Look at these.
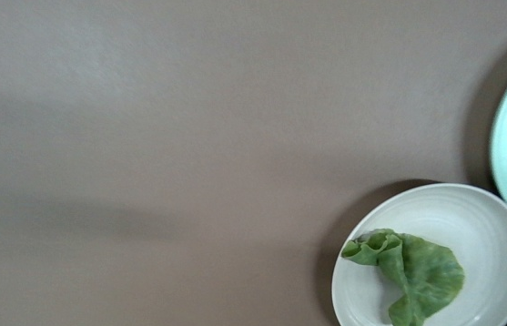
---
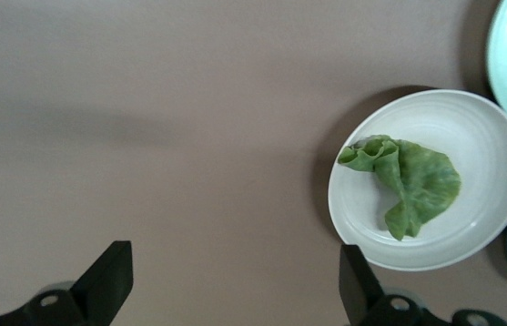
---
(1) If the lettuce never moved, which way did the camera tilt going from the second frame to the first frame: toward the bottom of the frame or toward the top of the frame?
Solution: toward the top of the frame
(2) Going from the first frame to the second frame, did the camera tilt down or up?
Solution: down
